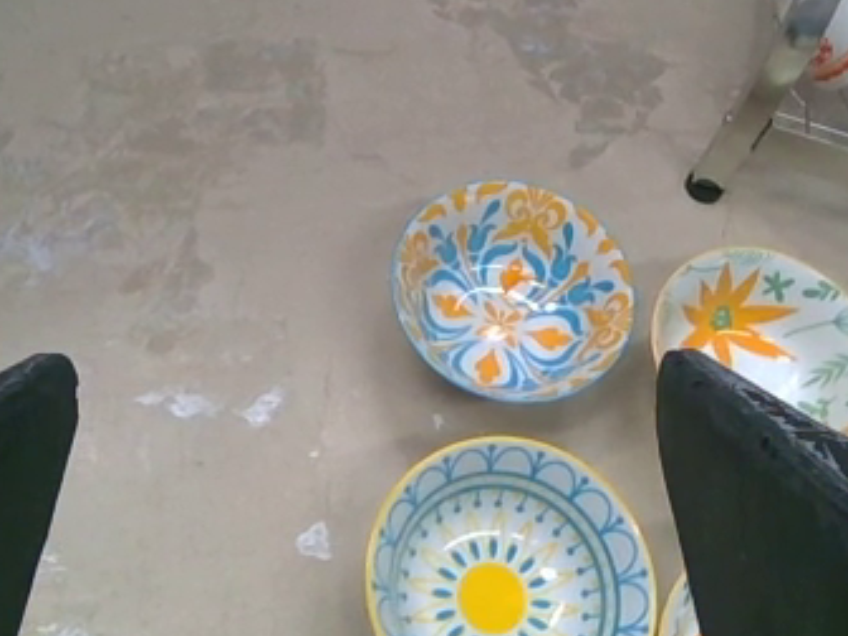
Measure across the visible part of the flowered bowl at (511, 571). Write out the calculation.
Actual span ~ 12.0 cm
Edge pixels: (367, 591), (652, 591)
Span in pixels = 652 - 367 = 285 px
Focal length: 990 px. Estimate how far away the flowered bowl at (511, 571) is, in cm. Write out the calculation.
Depth = focal length * actual span / span in pixels = 990 * 12.0 / 285 = 41.7 cm
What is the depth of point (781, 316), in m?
0.521
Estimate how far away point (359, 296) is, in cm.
52.5
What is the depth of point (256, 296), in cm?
51.7
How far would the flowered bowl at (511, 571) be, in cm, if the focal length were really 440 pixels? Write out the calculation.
Depth = focal length * actual span / span in pixels = 440 * 12.0 / 285 = 18.5 cm
